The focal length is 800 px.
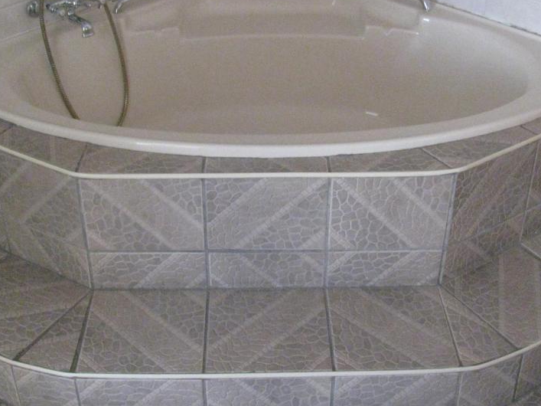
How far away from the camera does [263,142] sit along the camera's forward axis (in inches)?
70.6

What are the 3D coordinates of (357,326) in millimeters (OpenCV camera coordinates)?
(194, 274, 1791)

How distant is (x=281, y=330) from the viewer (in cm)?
178

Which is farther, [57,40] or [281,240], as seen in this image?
[57,40]

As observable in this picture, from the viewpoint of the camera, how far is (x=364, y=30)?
8.26ft

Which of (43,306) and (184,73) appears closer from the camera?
(43,306)

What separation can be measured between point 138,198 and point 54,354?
376 millimetres

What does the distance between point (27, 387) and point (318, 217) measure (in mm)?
730

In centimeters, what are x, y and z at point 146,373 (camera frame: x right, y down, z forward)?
(-26, 36, 170)

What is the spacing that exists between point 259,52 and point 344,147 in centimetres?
90

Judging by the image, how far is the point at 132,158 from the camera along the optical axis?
1780mm

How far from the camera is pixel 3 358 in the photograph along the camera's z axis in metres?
1.74

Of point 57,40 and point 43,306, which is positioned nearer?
point 43,306

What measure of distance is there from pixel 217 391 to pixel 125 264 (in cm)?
37

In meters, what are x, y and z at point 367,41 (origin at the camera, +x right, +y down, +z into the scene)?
(0.31, -0.51, 2.51)

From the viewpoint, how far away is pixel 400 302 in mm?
1854

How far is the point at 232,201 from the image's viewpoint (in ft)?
5.77

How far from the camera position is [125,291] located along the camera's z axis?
189cm

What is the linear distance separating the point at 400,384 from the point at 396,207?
1.24 ft

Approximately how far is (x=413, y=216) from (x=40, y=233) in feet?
2.85

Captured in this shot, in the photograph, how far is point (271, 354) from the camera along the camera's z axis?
1.73 meters
